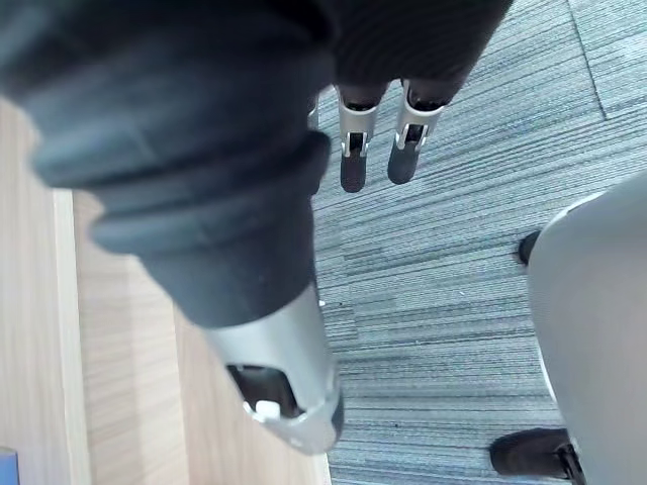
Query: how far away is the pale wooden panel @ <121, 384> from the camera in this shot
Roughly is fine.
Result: 65 cm.
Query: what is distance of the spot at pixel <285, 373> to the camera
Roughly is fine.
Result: It's about 7 cm away.
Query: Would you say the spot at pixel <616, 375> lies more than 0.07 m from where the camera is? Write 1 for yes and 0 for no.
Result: 1
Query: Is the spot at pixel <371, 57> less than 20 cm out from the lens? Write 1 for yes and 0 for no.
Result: 1
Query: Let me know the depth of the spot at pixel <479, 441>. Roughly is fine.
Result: 53 cm.
